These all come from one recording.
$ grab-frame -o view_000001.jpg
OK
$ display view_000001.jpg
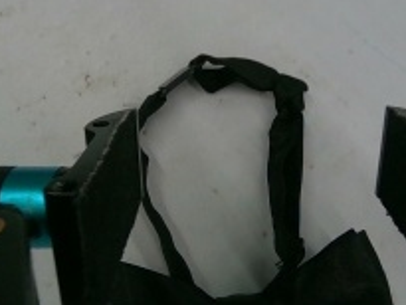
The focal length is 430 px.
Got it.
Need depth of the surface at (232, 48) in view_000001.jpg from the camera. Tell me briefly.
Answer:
21.1 cm or so.
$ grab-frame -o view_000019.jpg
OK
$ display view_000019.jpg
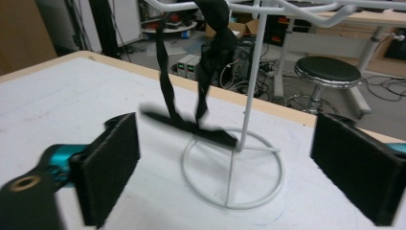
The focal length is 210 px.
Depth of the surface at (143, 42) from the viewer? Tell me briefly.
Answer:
Approximately 270.1 cm.
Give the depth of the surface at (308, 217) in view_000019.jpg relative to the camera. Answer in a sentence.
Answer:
It's roughly 22.3 cm from the lens.
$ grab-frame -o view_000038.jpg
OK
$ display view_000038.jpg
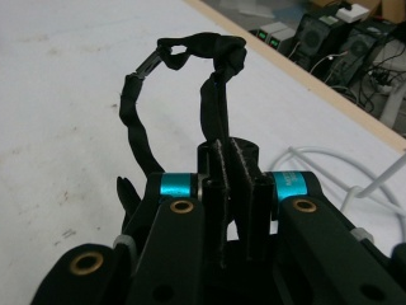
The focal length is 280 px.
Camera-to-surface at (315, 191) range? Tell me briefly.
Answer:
About 8.3 cm.
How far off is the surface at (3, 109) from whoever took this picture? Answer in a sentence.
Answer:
I'd say 26.6 cm.
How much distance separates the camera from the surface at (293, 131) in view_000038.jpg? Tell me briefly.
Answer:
Approximately 32.3 cm.
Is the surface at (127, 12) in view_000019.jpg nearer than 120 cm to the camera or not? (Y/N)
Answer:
N
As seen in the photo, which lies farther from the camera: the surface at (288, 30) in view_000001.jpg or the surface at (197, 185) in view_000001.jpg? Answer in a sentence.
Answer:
The surface at (288, 30) in view_000001.jpg, it's more distant.
